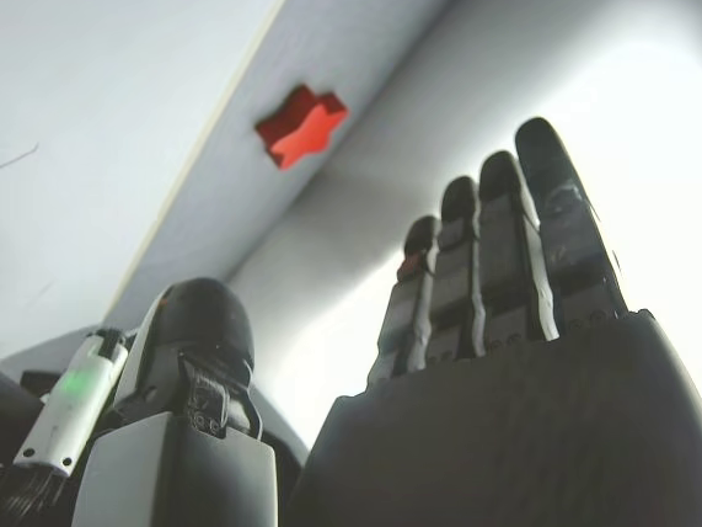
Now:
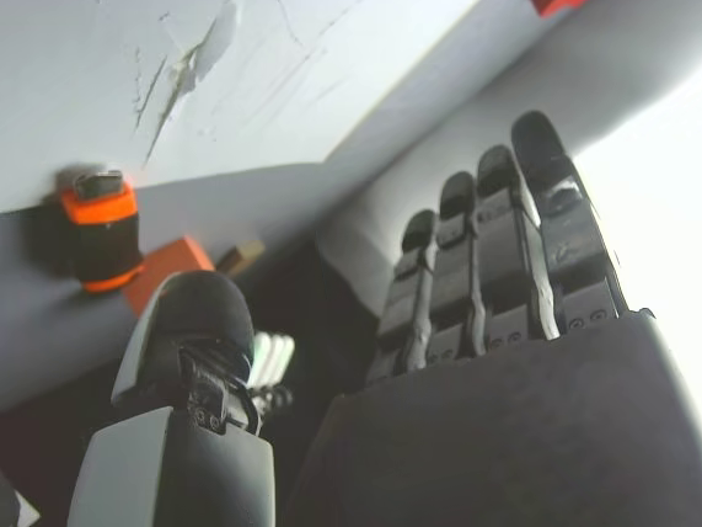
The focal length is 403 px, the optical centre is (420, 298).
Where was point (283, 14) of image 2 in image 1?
out of view
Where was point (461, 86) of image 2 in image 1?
[257, 218]
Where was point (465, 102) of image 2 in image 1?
[279, 222]
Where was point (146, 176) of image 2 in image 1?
out of view
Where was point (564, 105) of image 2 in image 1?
[363, 221]
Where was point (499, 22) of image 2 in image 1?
[247, 180]
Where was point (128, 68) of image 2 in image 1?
out of view
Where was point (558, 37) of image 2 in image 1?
[340, 164]
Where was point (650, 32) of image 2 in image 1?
[411, 158]
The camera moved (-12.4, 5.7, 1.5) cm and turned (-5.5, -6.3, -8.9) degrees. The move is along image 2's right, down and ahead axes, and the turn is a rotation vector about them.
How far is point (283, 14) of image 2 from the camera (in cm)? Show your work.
Same point in image 1: out of view, so can't triangulate
Depth ≈ 15.0 cm
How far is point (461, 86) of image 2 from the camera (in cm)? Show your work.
Same point in image 1: (257, 218)
Lens distortion: small
Corrected for the turn = (257, 218) rotated by (5.5, 6.3, 8.9) degrees = (320, 160)
Parallax in x = 320 - 461 = -141 px
Pixels from centre = 320 - 420 = -100 px
Depth = (focal length × move right - pixels from centre × move ahead) / parallax = (403 × (-12.4) - (-100) × 1.5) / (-141) = (-4997.2 - (-150)) / (-141) = -4847.2 / (-141) = 34.4 cm
